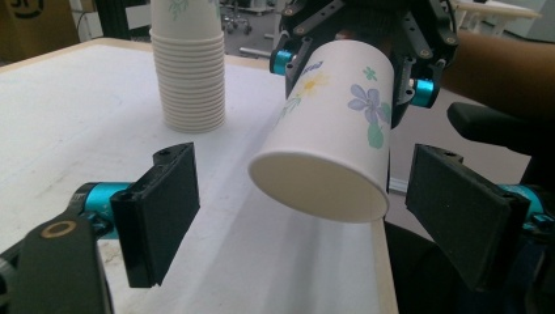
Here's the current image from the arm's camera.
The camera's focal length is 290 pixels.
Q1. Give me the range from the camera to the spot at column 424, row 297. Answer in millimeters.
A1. 301 mm

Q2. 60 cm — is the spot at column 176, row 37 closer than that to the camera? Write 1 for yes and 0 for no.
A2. 1

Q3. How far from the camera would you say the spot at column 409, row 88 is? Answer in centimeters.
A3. 15.9 cm

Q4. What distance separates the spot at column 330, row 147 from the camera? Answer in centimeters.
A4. 11.3 cm

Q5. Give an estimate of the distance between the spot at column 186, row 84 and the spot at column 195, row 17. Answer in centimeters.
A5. 6.3 cm

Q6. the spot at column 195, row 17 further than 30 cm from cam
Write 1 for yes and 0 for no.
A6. 0

